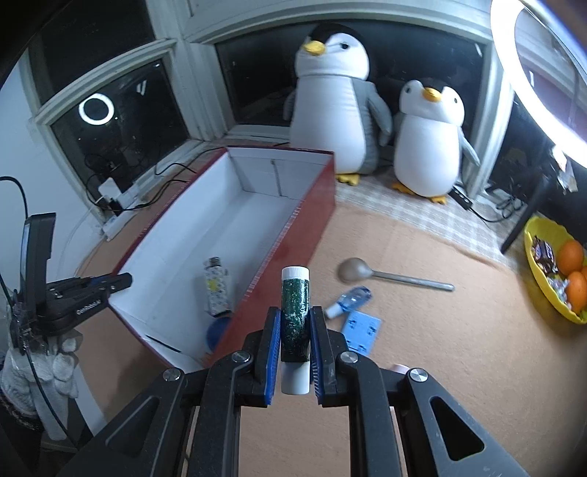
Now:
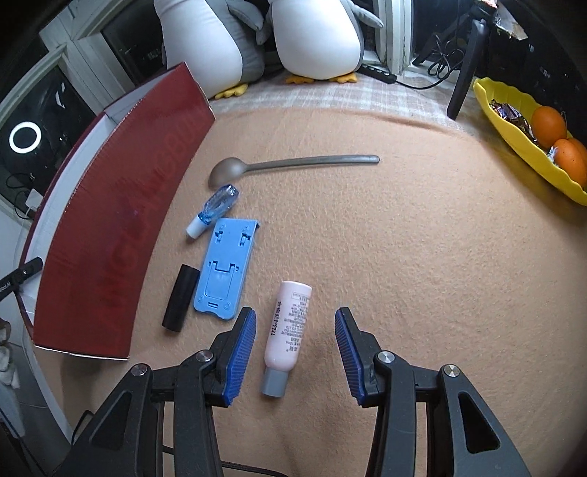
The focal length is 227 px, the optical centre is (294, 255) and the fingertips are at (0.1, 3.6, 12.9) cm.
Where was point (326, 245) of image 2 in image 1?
[417, 344]
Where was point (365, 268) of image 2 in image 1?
[435, 361]
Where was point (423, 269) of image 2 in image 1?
[464, 365]
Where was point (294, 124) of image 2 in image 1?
[402, 240]
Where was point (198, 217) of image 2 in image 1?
[338, 305]
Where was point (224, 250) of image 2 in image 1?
[356, 334]
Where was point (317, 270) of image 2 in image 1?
[410, 358]
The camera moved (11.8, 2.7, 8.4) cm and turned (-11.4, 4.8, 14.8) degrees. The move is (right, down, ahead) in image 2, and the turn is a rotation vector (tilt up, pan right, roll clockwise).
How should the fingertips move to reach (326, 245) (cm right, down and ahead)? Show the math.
In image 1: (417, 344)
Lens distortion: too large to triangulate
Depth by eye ≈ 16.4 cm
Right of the camera = (x − centre x) × depth ÷ focal length = (326 − 294) × 16.4 ÷ 227 = 2.3 cm
Down from the camera = (y − centre y) × depth ÷ focal length = (245 − 255) × 16.4 ÷ 227 = -0.7 cm
From the fingertips = (right, down, depth) − fingertips = (2.3, -0.7, 16.4) − (0.1, 3.6, 12.9) = (2.2, -4.3, 3.5) cm
If I closed now, would that point be between the fingertips? no
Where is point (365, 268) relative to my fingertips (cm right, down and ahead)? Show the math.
In image 1: (435, 361)
Lens distortion: too large to triangulate
Depth by eye ≈ 15.3 cm
Right of the camera = (x − centre x) × depth ÷ focal length = (365 − 294) × 15.3 ÷ 227 = 4.8 cm
Down from the camera = (y − centre y) × depth ÷ focal length = (268 − 255) × 15.3 ÷ 227 = 0.9 cm
From the fingertips = (right, down, depth) − fingertips = (4.8, 0.9, 15.3) − (0.1, 3.6, 12.9) = (4.7, -2.7, 2.4) cm
If I closed now, would that point be between the fingertips? no
